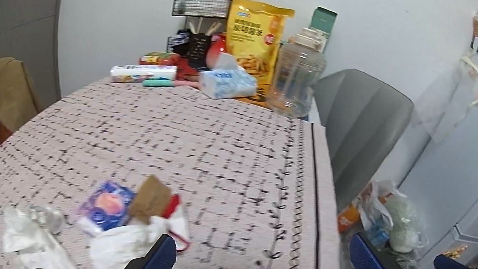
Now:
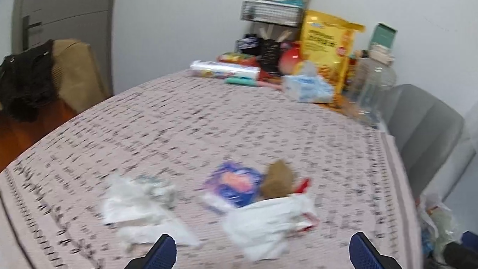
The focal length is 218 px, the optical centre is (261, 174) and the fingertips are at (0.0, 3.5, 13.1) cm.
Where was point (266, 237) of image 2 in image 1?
[117, 266]
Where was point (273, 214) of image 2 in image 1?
[121, 243]
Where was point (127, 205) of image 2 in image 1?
[19, 235]
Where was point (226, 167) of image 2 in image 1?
[105, 187]
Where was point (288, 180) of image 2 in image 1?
[152, 200]
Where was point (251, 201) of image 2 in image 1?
[118, 225]
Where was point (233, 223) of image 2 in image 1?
[95, 251]
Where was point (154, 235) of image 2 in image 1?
[41, 261]
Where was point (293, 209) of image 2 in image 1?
[138, 238]
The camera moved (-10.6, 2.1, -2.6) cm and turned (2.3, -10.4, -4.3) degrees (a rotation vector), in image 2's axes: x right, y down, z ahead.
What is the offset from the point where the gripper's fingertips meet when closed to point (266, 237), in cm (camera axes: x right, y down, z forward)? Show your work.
Match in image 1: (117, 266)
Lens distortion: too large to triangulate
Depth: about 19.0 cm
Right of the camera = (x - centre x) * depth / focal length = (266 - 261) * 19.0 / 218 = 0.4 cm
Down from the camera = (y - centre y) * depth / focal length = (237 - 174) * 19.0 / 218 = 5.5 cm
From the fingertips = (right, down, depth) - fingertips = (0.4, 5.5, 19.0) - (0.0, 3.5, 13.1) = (0.4, 2.0, 5.9) cm
Would the fingertips close on that exact spot? no
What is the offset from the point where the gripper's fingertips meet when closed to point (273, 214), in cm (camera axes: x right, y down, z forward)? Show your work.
Match in image 1: (121, 243)
Lens distortion: too large to triangulate
Depth: about 19.3 cm
Right of the camera = (x - centre x) * depth / focal length = (273 - 261) * 19.3 / 218 = 1.1 cm
Down from the camera = (y - centre y) * depth / focal length = (214 - 174) * 19.3 / 218 = 3.5 cm
From the fingertips = (right, down, depth) - fingertips = (1.1, 3.5, 19.3) - (0.0, 3.5, 13.1) = (1.1, 0.0, 6.2) cm
Would the fingertips close on that exact spot? no
